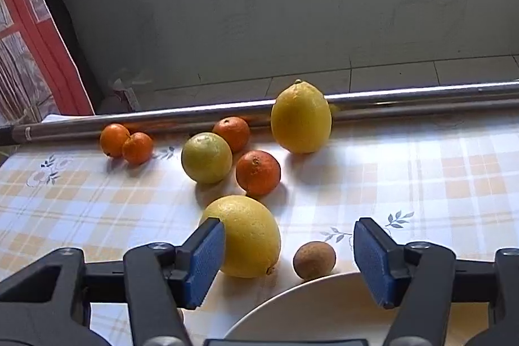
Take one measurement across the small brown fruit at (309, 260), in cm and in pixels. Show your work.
True size ≈ 2.9 cm
Endpoints: (293, 265), (335, 254)
Size in the image = sqrt((335 - 293)^2 + (265 - 254)^2) = 43 px
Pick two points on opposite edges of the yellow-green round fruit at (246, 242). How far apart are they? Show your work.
True size ≈ 5.9 cm
Endpoints: (228, 195), (260, 276)
Size in the image = sqrt((260 - 228)^2 + (276 - 195)^2) = 87 px
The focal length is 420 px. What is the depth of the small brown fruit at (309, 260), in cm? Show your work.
Distance = focal length * true size / size in the image = 420 * 2.9 / 43 = 28.3 cm
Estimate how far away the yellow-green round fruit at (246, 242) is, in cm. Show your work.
Distance = focal length * true size / size in the image = 420 * 5.9 / 87 = 28.5 cm
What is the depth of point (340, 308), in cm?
23.9
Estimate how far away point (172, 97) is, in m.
1.639
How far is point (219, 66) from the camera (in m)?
1.604
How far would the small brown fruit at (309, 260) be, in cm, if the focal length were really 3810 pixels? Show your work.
Distance = focal length * true size / size in the image = 3810 * 2.9 / 43 = 257.0 cm
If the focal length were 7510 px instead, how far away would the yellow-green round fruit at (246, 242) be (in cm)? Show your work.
Distance = focal length * true size / size in the image = 7510 * 5.9 / 87 = 509.3 cm
